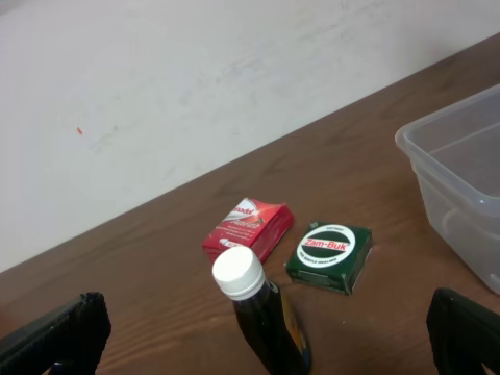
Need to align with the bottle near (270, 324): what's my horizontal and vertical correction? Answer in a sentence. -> The offset is 0.3 in right and 4.1 in down.
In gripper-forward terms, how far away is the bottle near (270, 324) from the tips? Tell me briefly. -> Approximately 3.5 in.
